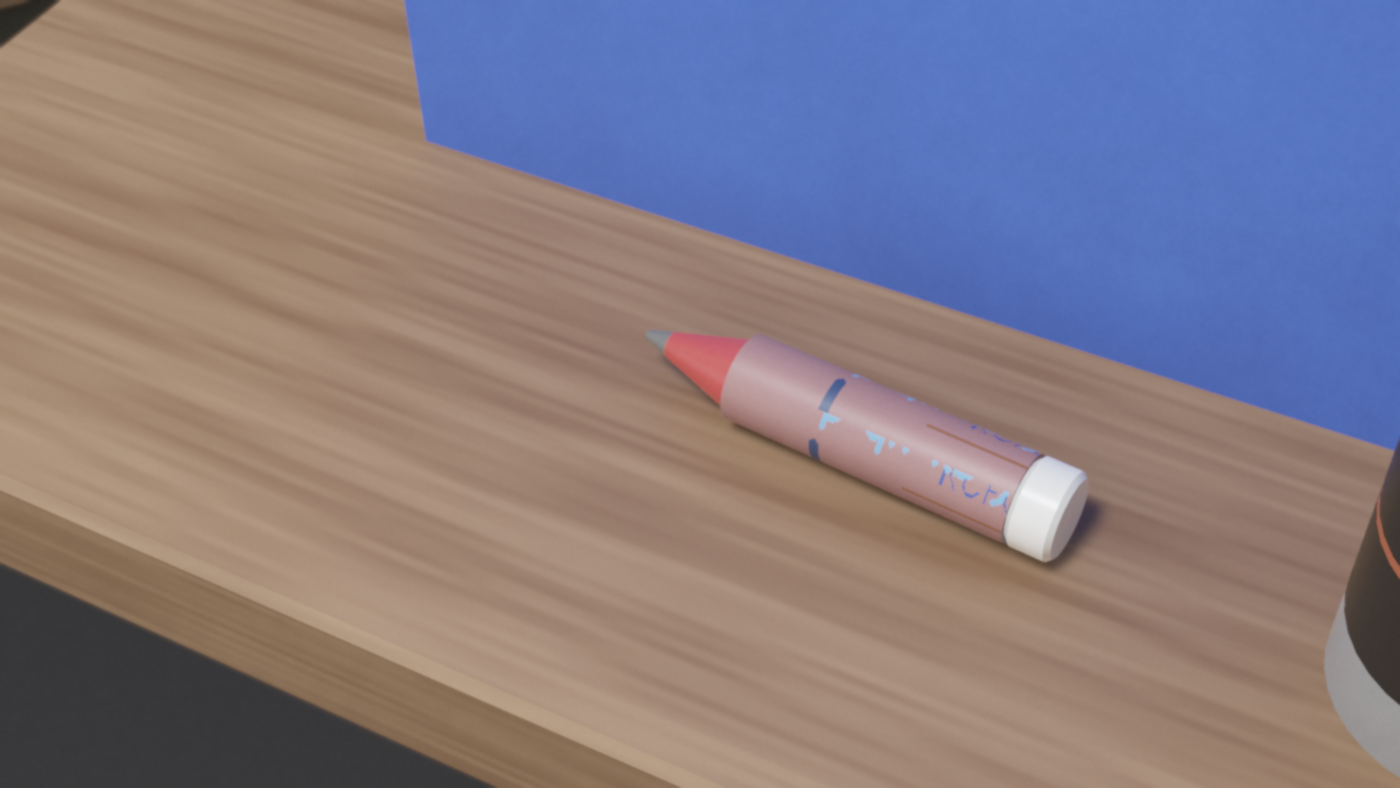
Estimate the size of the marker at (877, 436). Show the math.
True span ≈ 8.6 cm
Edge pixels: (645, 337), (1077, 522)
Span in pixels = √((1077 − 645)² + (522 − 337)²) = 470 px
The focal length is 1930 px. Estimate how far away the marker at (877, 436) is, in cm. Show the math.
Depth = focal length × true span ÷ span in pixels = 1930 × 8.6 ÷ 470 = 35.3 cm
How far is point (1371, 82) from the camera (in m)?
0.298
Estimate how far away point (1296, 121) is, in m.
0.309
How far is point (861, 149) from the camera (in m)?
0.355
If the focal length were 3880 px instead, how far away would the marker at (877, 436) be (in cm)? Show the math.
Depth = focal length × true span ÷ span in pixels = 3880 × 8.6 ÷ 470 = 71.0 cm
